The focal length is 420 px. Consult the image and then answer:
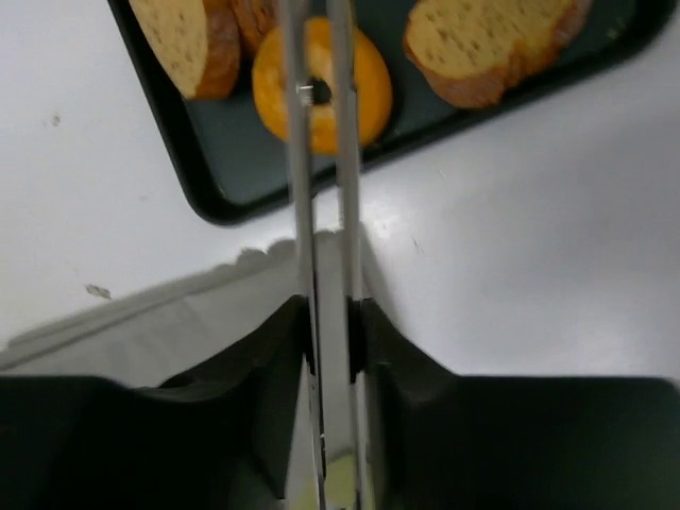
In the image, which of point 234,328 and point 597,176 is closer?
point 597,176

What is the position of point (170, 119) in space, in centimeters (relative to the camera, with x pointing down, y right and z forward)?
(-10.7, -14.4, 33.4)

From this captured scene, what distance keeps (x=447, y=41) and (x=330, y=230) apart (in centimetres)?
15.2

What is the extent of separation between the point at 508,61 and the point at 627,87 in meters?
0.077

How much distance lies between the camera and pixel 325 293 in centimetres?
30.9

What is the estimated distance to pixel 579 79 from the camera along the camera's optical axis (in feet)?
0.788

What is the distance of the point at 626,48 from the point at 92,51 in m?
0.410

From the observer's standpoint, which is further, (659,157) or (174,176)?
(174,176)

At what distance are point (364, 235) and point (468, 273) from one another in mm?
80

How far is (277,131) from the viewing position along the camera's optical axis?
0.954 ft

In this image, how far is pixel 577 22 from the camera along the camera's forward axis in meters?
0.241

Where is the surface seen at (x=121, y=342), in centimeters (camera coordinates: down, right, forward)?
(8.6, -21.6, 39.2)

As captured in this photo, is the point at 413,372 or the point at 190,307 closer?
the point at 413,372

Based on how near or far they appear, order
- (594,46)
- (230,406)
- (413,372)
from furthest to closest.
(594,46)
(413,372)
(230,406)

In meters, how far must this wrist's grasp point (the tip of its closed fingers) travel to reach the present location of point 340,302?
0.159

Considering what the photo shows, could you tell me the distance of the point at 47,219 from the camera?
41.5cm

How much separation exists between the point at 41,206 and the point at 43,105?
9.8 cm

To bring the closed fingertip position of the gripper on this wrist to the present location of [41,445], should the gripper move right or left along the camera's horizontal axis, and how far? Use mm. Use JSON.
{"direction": "left", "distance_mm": 17}

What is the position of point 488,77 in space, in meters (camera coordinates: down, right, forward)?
(-0.105, 0.084, 0.250)

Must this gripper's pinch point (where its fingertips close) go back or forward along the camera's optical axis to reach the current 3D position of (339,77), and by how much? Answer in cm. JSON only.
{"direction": "forward", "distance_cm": 11.7}

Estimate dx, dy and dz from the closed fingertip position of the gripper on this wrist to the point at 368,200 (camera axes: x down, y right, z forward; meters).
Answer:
(-0.058, 0.020, 0.162)

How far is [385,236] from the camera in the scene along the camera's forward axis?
0.313m

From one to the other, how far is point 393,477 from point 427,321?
0.255 metres

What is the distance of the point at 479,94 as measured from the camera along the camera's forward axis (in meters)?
0.260

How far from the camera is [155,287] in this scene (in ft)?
1.272

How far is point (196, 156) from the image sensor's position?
1.125 feet

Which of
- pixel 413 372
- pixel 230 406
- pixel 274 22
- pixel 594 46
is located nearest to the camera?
pixel 230 406
